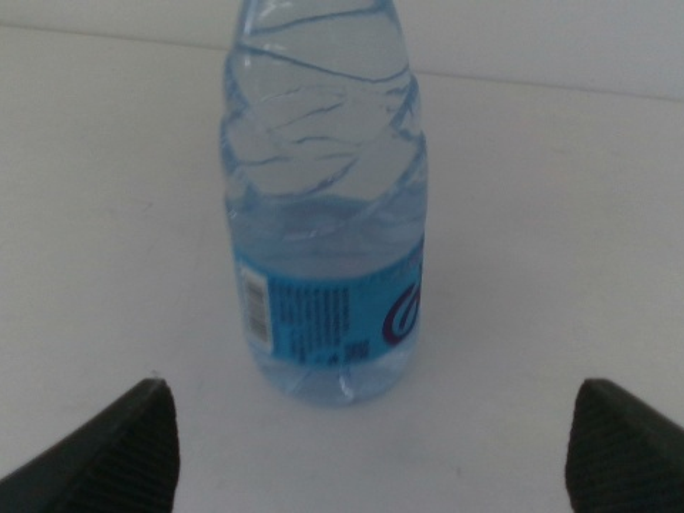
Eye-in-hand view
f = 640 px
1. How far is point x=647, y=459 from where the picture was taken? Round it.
4 in.
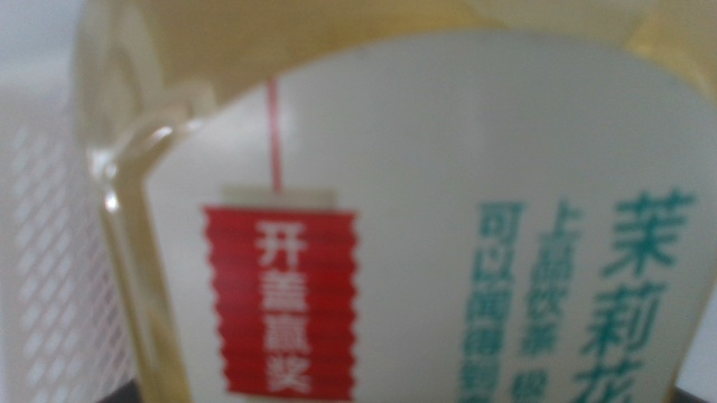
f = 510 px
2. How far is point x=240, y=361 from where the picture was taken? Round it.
4 in.
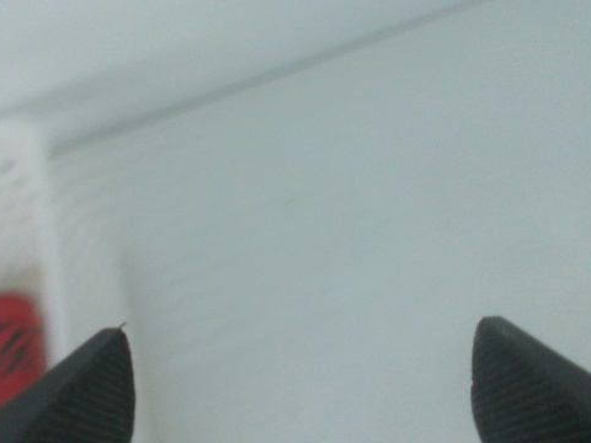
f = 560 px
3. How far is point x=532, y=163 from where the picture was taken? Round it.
16 in.
